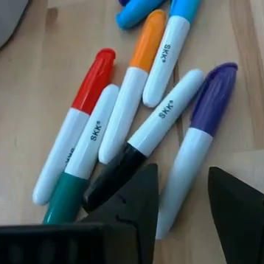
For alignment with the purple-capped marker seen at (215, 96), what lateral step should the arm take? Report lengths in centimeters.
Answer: right 1.3
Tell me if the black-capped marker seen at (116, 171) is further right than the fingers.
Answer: no
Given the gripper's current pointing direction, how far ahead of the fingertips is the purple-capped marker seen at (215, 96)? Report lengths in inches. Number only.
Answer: 0.5
